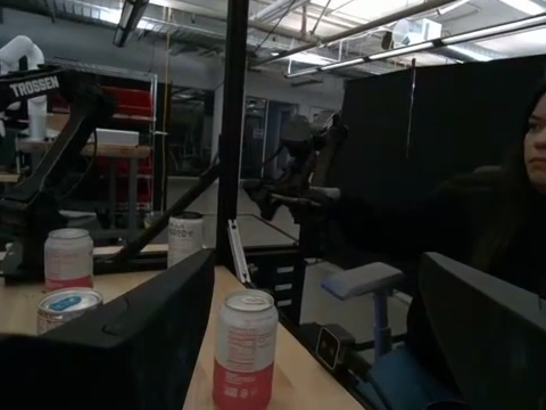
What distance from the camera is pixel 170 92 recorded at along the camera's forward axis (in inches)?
183.69

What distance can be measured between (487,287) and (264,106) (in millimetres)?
4824

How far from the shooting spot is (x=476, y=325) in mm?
80

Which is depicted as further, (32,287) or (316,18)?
(316,18)

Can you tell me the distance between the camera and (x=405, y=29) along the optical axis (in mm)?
4209

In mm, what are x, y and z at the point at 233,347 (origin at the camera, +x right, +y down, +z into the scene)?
(-40, 146, 376)

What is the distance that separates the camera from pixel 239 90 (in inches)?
32.16

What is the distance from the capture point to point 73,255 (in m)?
0.570

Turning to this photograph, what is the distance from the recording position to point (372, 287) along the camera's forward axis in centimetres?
82.9

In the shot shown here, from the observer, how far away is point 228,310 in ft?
1.254

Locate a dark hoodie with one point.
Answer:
[545,219]

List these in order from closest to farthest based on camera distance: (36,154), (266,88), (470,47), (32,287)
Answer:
(32,287)
(36,154)
(470,47)
(266,88)

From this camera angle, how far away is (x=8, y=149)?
250.8 cm

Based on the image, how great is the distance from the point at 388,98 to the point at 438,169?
32.08 inches

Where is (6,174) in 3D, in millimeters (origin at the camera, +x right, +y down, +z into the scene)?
(-1666, -188, 2373)

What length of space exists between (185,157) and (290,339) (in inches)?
175.24

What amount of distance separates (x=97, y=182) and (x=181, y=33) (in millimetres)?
2359

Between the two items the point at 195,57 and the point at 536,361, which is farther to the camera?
the point at 195,57
